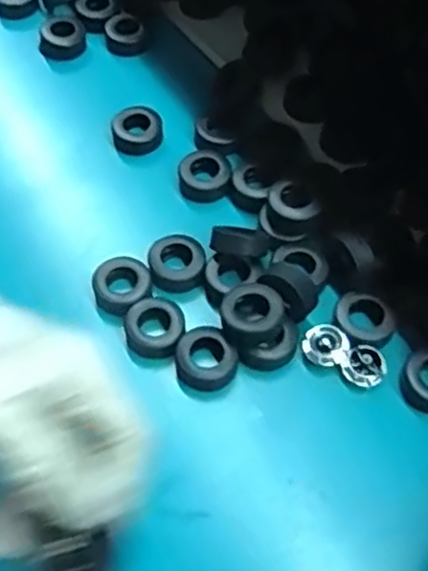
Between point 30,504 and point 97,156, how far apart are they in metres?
0.32

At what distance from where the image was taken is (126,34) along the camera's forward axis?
0.57m

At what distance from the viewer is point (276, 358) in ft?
1.33

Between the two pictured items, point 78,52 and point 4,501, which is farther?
point 78,52

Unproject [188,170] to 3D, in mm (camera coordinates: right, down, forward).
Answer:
(-19, -80, 485)

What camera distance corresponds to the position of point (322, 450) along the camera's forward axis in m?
0.38

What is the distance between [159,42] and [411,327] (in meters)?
0.32

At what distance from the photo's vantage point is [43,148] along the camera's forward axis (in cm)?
51.7

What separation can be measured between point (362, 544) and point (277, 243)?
0.19 metres

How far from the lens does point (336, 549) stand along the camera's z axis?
0.35 metres

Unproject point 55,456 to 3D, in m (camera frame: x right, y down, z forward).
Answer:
(-0.059, 0.063, 0.245)

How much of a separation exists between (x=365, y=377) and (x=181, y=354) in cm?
10.7

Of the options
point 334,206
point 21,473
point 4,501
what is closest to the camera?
point 21,473

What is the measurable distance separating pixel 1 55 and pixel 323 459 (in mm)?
426

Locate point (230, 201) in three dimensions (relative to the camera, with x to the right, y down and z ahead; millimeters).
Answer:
(11, -58, 485)

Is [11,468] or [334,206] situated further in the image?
[334,206]

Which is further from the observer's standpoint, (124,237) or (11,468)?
(124,237)

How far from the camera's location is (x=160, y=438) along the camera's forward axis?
391 mm

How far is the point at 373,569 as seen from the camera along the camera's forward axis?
34.6cm

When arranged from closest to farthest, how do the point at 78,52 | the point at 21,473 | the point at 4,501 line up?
the point at 21,473
the point at 4,501
the point at 78,52

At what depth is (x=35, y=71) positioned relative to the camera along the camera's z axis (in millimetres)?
572

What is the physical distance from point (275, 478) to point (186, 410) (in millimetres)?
68

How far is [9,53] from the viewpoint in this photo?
1.904ft
